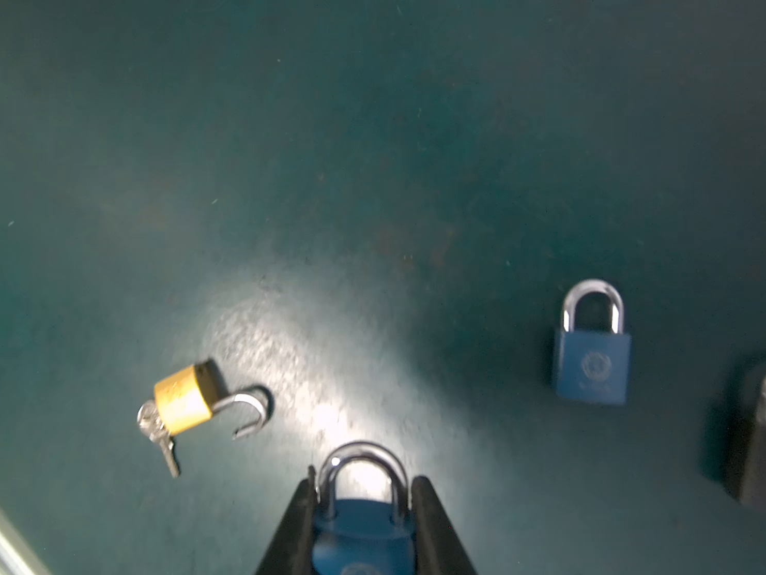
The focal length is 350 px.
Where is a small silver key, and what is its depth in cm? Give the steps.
Pixel: (148, 419)
Endpoints: (142, 405), (175, 477)
Size in pixels = sqrt((175 - 142)^2 + (477 - 405)^2) = 79 px
True size ≈ 3.8 cm
Depth = focal length * true size / size in pixels = 350 * 3.8 / 79 = 16.8 cm
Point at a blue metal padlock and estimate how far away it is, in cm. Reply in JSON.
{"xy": [590, 354], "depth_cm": 12.9}
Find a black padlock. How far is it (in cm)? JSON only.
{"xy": [762, 479], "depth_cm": 12.1}
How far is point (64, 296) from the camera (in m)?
0.184
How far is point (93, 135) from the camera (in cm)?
17.4
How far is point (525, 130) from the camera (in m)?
0.138
